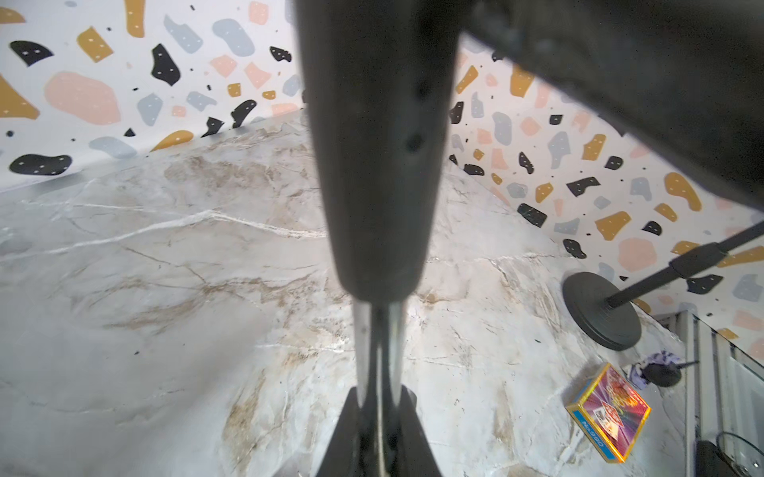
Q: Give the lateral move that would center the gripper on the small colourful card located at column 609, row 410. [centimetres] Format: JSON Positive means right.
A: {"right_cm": 26.4}
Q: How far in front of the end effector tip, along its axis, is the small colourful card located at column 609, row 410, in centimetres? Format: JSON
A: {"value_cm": 13.1}
